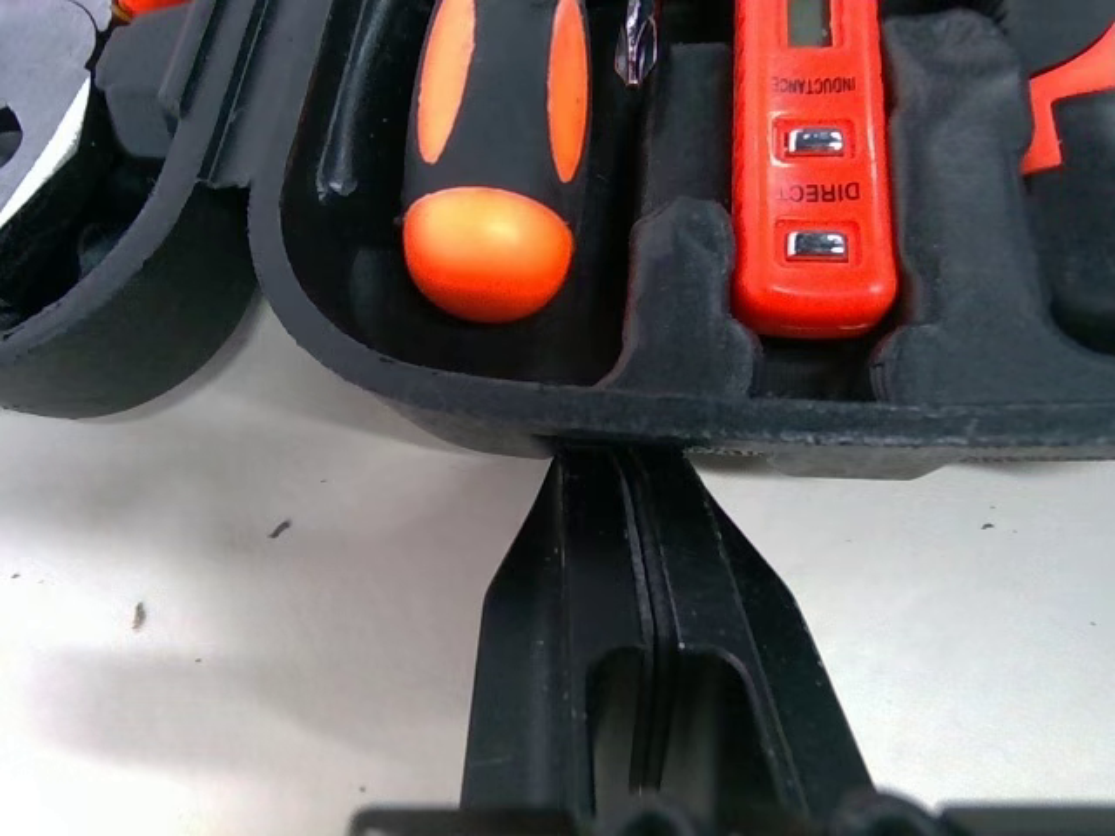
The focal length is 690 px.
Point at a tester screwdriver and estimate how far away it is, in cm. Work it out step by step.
Pixel: (810, 166)
Edge pixels: (732, 170), (889, 168)
Size in pixels = sqrt((889 - 732)^2 + (170 - 168)^2) = 157 px
Actual size: about 2.2 cm
Distance = focal length * actual size / size in pixels = 690 * 2.2 / 157 = 9.7 cm
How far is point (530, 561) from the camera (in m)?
0.070
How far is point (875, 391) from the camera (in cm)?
8.6
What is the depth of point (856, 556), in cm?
10.4
